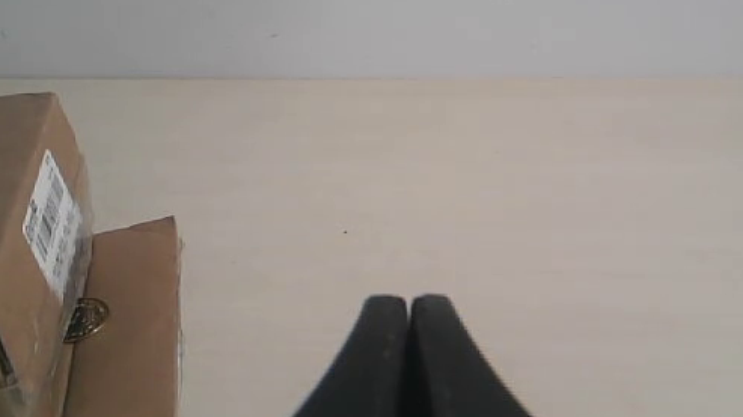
closer to the fingers: the box at pixel x=9, y=244 or the white label
(1) the box
(2) the white label

1

